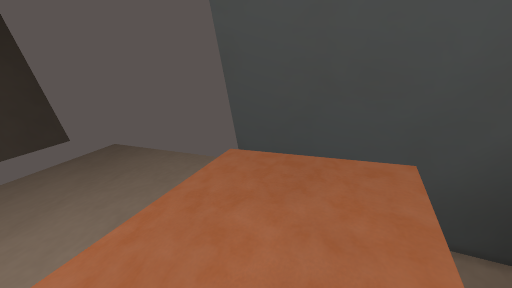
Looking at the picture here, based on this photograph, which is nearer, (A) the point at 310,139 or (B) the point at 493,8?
(B) the point at 493,8

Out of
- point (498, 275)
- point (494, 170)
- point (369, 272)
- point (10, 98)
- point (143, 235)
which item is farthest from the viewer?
point (10, 98)

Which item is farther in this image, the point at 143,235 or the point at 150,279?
the point at 143,235

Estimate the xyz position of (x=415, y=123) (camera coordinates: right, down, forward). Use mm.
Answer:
(535, -69, 629)

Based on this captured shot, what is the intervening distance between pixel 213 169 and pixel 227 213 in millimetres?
213

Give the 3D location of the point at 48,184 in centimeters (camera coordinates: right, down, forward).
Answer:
(-208.5, 40.7, 188.3)

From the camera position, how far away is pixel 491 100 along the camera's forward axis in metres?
0.526

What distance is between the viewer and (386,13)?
0.559 m

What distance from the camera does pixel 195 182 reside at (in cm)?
51.8

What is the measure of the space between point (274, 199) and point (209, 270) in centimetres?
18.0

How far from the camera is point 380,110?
0.662 meters

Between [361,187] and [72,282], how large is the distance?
1.755 feet

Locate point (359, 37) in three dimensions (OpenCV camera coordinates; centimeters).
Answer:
(33.8, -34.7, 61.1)

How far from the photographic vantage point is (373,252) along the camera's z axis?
0.266m

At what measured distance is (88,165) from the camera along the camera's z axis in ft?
7.297

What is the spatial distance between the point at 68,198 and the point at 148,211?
1.760 m

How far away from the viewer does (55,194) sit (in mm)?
1660

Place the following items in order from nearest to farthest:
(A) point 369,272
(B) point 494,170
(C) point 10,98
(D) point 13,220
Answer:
(A) point 369,272, (B) point 494,170, (D) point 13,220, (C) point 10,98

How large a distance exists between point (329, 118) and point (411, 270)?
59.1cm

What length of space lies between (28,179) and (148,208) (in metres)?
2.828

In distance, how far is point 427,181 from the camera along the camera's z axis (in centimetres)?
67.8

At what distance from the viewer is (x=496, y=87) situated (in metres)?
0.512

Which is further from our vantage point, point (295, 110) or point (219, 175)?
point (295, 110)
